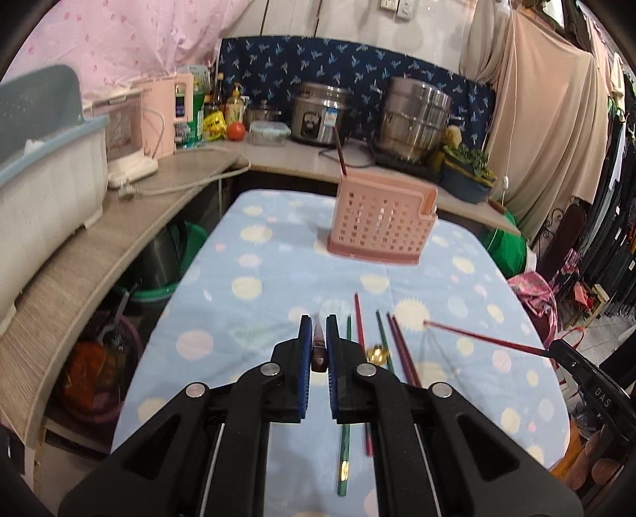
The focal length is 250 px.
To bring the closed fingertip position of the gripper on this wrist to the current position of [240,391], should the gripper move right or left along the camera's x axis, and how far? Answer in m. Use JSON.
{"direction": "left", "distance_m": 0.023}

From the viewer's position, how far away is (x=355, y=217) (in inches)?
15.77

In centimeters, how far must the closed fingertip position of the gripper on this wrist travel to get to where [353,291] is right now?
25.4

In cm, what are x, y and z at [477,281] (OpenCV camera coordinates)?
(34.2, 5.1, 44.8)

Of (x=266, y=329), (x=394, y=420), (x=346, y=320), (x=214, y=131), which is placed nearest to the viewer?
(x=394, y=420)

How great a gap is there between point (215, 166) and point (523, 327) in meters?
0.786

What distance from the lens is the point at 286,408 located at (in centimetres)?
6.1

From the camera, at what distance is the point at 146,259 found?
490 mm

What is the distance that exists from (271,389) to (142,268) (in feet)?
1.942

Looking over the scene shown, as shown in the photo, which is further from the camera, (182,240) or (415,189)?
(182,240)

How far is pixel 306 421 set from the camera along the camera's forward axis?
216 mm

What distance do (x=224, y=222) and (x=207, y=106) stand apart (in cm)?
70.0

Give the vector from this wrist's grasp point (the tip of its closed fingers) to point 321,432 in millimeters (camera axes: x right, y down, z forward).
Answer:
(3, 147, 77)

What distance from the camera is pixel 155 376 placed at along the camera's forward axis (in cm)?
21.3

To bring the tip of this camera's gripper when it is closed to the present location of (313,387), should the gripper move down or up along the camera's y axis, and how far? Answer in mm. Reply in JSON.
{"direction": "down", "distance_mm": 111}

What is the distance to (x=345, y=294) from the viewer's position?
37.0cm

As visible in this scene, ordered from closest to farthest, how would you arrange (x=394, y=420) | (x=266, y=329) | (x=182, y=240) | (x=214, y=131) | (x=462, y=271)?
(x=394, y=420)
(x=266, y=329)
(x=462, y=271)
(x=182, y=240)
(x=214, y=131)

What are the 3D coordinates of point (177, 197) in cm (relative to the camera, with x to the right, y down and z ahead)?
(-26.5, -11.3, 39.3)

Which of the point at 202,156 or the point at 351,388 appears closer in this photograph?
the point at 351,388

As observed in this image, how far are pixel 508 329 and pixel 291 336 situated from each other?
0.399 m

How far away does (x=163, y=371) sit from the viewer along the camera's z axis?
0.220 m

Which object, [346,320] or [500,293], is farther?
[500,293]

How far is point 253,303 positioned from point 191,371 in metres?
0.130

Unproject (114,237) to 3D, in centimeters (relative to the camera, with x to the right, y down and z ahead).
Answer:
(-31.7, -3.2, 28.0)

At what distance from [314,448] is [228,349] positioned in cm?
15.2

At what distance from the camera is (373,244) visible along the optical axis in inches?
17.01

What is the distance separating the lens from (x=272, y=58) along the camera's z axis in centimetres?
88.0
